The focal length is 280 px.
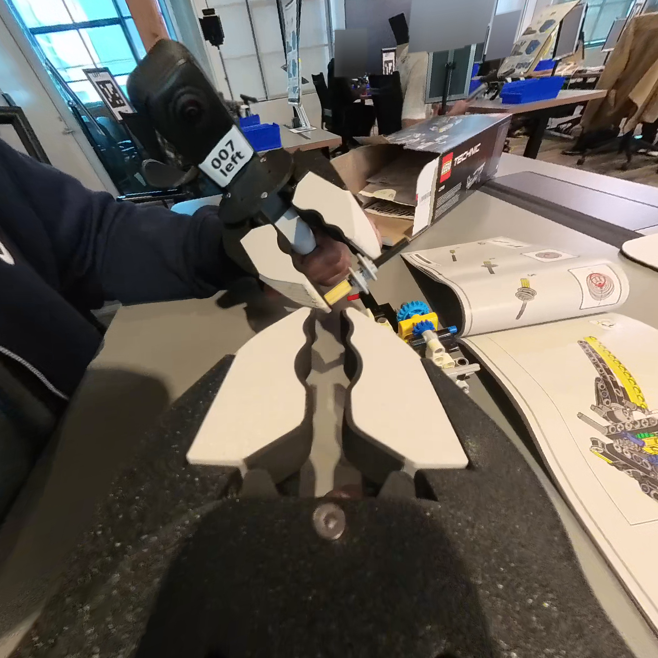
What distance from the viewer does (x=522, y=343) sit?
20.6 cm

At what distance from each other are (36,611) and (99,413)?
0.387 feet

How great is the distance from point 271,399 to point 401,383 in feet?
0.13

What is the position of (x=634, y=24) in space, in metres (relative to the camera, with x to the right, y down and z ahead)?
(2.131, -2.121, 1.923)

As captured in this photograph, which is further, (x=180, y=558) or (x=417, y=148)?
(x=417, y=148)

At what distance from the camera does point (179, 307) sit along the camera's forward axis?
12.59 inches

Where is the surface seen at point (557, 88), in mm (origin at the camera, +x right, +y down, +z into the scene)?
(1479, -1554, 1787)

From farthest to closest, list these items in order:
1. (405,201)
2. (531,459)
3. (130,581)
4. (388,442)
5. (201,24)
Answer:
(201,24) → (405,201) → (531,459) → (388,442) → (130,581)

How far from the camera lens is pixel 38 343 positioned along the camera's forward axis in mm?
236

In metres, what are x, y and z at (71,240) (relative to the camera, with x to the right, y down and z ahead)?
(-0.263, -0.090, 0.281)

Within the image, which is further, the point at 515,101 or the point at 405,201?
the point at 515,101

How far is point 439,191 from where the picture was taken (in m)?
0.37

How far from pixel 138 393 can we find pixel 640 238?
0.53 m

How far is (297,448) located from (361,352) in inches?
1.55

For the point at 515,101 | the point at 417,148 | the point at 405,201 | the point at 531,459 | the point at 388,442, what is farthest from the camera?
the point at 515,101

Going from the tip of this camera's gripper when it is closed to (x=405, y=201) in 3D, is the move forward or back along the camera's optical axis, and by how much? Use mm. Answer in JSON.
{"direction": "forward", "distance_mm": 272}

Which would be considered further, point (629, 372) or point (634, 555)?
point (629, 372)

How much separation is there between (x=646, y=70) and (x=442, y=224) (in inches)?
123.43

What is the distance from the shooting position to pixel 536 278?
218 mm

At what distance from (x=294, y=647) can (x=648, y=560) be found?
18.0cm

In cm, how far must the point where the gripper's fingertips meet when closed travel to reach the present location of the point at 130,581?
11.6

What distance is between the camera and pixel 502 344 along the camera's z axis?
20.8 cm

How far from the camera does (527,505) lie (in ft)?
0.19

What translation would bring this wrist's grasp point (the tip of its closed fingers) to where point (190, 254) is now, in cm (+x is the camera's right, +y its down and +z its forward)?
(-15.2, -7.4, 16.1)

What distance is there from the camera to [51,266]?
27.4cm

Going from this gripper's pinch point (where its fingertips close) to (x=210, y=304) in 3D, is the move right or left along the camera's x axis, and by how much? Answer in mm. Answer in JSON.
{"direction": "left", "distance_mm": 136}

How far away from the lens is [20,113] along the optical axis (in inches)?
20.27
